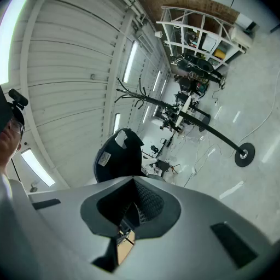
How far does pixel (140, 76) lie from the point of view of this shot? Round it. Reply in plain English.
It's about 305 cm away.
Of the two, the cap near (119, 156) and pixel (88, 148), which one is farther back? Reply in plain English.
Pixel (88, 148), it's more distant.
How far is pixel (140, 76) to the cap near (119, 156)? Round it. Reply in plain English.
Best guess: 398 cm.
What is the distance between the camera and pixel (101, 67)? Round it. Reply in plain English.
Maybe 145 cm.
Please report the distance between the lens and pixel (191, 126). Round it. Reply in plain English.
Looks like 326 cm.
